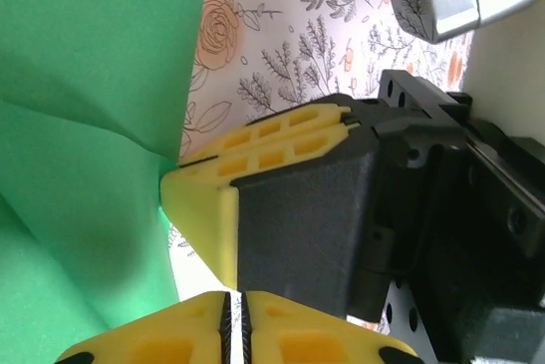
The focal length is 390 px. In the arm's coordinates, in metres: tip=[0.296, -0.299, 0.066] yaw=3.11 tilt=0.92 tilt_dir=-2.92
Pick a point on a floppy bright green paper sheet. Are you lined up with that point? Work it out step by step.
Floppy bright green paper sheet: at (52, 34)
Where the gripper would land if lowered vertically: (119, 253)
Error right in the picture ≈ -0.012 m
Error up in the picture ≈ 0.066 m
Picture right, in the arm's axes = (cos(yaw), sin(yaw)) = (cos(3.11), sin(3.11)) = (-1.000, 0.032)
Picture up, in the arm's axes = (-sin(yaw), cos(yaw)) = (-0.032, -1.000)
Move = error right × picture right + error up × picture up = -0.012 × (-1.000, 0.032) + 0.066 × (-0.032, -1.000) = (0.010, -0.066) m
Target = tip + move = (0.296, -0.299) + (0.010, -0.066) = (0.306, -0.365) m
Length of the move = √(0.010² + (-0.066)²) = 0.067 m
Lined up (within 0.02 m)? 0.067 ≥ 0.02, so no
